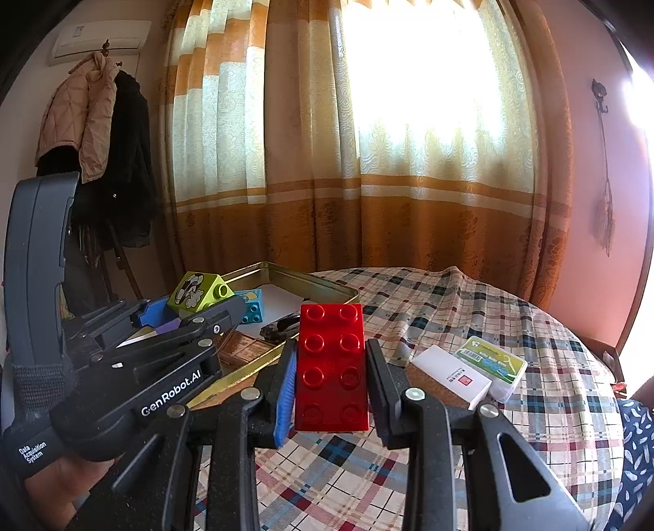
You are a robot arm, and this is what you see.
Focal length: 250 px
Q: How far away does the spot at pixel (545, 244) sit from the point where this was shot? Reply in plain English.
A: I'd estimate 460 millimeters.
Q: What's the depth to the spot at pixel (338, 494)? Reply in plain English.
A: Maybe 126 millimeters.
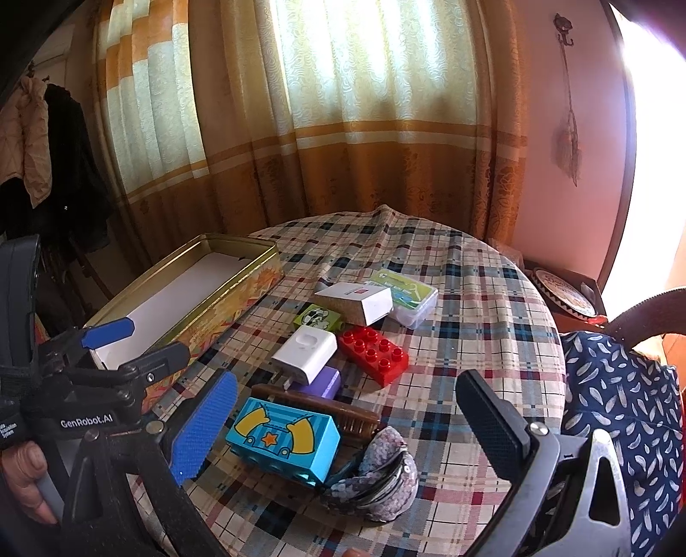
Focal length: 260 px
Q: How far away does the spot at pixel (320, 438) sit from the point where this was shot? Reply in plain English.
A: I'd estimate 136 millimeters.
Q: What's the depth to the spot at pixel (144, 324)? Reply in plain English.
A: Maybe 302 millimeters.
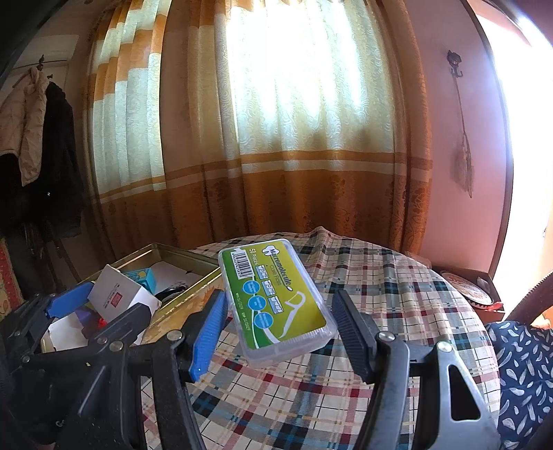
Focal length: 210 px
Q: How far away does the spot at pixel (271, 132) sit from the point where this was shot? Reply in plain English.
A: I'd estimate 664 millimeters.
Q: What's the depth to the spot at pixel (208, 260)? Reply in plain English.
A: Maybe 313 millimeters.
